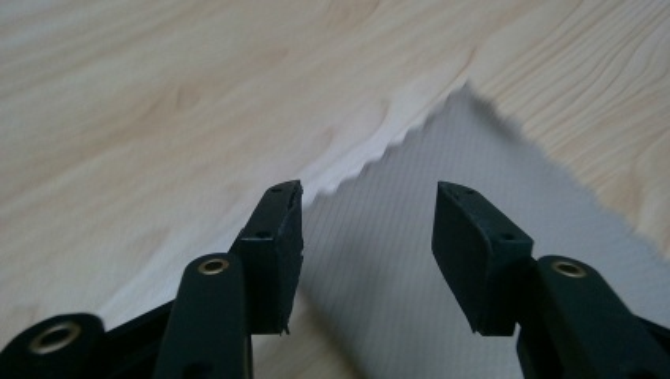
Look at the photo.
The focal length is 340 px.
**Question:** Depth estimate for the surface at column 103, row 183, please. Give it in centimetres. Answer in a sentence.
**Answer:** The surface at column 103, row 183 lies at roughly 14.6 centimetres from the camera.

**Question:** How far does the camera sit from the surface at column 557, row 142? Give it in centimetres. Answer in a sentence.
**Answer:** In this image, the depth of the surface at column 557, row 142 is roughly 16.2 centimetres.

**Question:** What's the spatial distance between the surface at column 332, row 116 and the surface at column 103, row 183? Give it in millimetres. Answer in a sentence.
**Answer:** The surface at column 332, row 116 and the surface at column 103, row 183 sit about 106 millimetres from each other.

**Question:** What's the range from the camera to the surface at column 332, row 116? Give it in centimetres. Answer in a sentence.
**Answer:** Relative to the camera, the surface at column 332, row 116 sits at a depth of 16.6 centimetres.

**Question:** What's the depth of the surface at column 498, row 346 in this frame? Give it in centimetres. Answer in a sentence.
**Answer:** Along the camera's viewing axis, the surface at column 498, row 346 is 11.7 centimetres out.

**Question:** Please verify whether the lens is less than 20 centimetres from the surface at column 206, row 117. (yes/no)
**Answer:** yes

